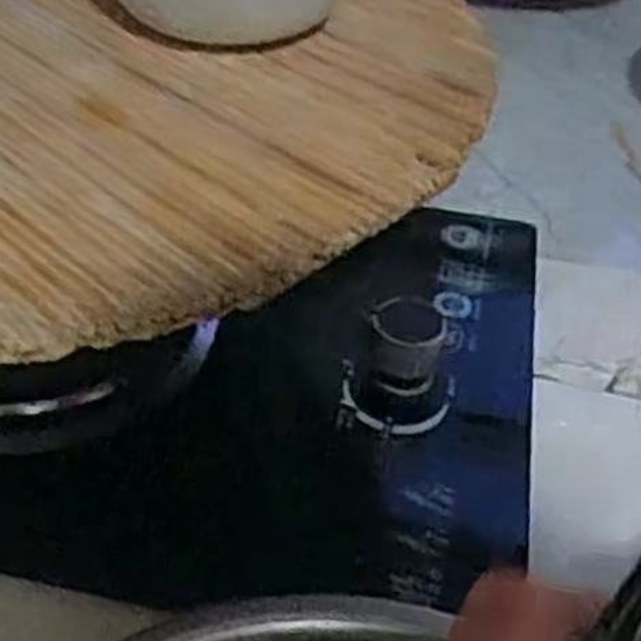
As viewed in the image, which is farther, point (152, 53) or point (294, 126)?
point (152, 53)

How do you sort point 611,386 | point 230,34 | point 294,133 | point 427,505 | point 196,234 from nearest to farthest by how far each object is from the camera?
point 196,234, point 294,133, point 230,34, point 427,505, point 611,386

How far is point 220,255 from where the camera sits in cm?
31.9

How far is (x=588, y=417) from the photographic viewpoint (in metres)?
0.552

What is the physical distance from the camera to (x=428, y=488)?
498mm

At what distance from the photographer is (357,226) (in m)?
0.337

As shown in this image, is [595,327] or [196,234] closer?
[196,234]

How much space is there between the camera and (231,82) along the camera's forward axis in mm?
408

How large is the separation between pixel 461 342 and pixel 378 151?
0.215 metres

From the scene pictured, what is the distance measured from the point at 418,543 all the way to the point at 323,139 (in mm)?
203

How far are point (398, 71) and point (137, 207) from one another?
143 millimetres

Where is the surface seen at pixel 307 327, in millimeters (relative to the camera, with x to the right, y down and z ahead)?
(-7, 4, 532)

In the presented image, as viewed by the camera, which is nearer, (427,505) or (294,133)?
(294,133)

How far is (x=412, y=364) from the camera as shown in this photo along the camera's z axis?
52.7cm

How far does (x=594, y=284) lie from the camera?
2.087ft

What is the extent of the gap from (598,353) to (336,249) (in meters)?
0.302

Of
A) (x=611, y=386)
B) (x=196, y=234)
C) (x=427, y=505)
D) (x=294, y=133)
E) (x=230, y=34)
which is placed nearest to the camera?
(x=196, y=234)

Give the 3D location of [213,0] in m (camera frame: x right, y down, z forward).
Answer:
(-0.042, -0.127, 0.402)

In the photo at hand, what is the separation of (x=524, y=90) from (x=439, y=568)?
0.471 meters

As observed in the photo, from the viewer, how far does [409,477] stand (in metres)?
0.500

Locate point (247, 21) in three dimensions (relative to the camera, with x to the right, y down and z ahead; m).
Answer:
(-0.029, -0.121, 0.409)

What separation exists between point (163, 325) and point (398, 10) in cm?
23.5

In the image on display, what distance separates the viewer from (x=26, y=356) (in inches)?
11.24
